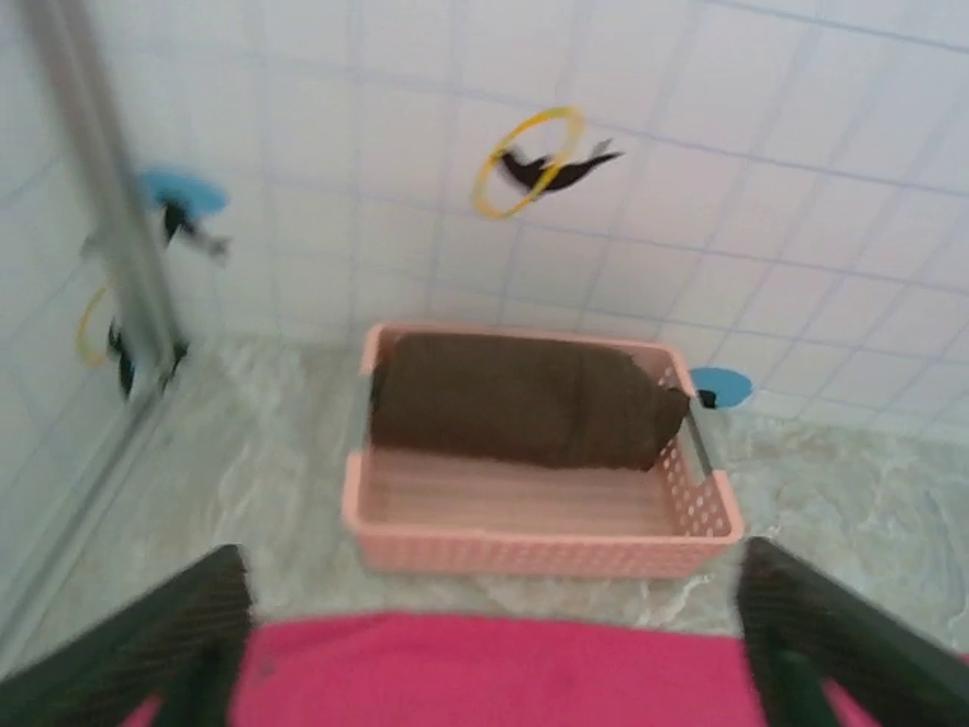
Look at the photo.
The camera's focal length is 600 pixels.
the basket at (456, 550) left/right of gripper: left
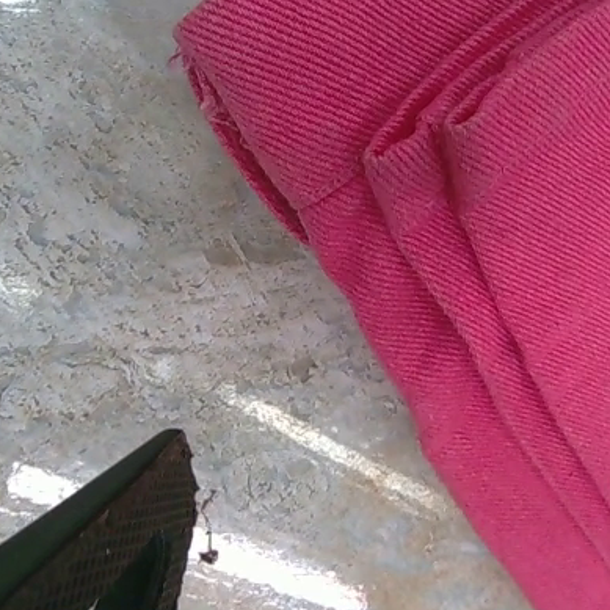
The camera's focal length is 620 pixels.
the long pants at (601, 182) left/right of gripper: right
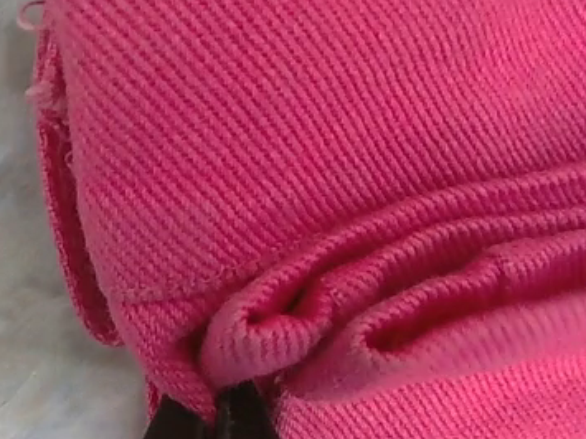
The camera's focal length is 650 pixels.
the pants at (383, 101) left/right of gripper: right
